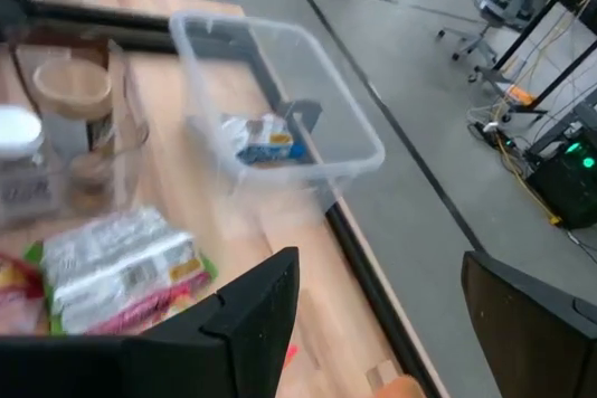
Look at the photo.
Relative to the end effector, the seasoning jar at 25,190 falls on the left.
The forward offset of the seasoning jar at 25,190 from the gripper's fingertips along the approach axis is 21.0 cm.
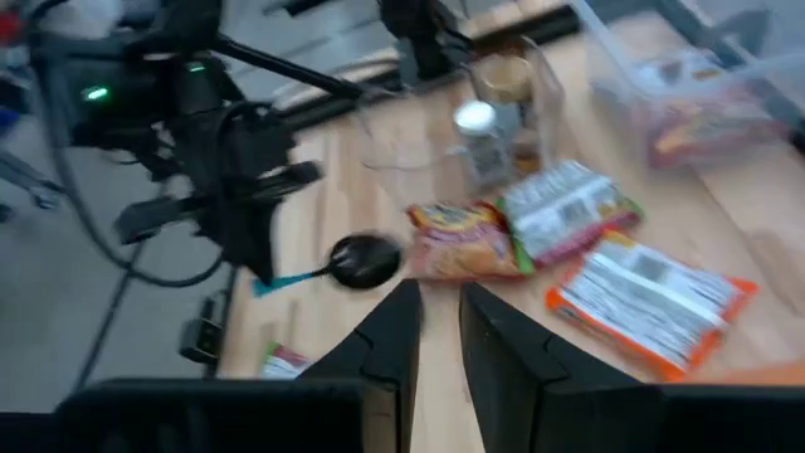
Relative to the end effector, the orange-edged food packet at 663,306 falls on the right.
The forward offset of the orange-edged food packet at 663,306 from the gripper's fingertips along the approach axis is 22.7 cm.
